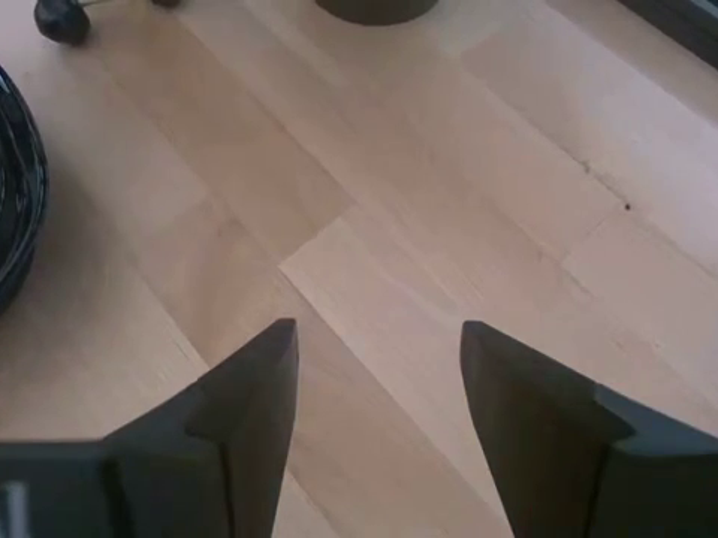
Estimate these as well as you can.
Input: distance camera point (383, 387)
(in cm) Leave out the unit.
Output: 19.4
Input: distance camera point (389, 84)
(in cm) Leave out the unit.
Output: 24.9
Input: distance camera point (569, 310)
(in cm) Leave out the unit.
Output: 20.9
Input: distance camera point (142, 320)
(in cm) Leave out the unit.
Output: 20.0
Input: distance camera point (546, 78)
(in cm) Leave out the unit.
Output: 25.4
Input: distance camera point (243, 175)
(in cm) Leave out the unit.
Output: 22.7
